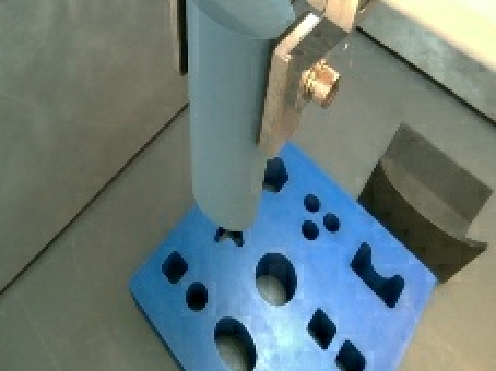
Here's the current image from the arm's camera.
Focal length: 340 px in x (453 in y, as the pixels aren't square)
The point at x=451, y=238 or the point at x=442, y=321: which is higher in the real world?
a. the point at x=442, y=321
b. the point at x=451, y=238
b
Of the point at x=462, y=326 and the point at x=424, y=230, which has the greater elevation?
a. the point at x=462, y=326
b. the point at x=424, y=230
b
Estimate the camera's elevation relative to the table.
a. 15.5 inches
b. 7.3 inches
a
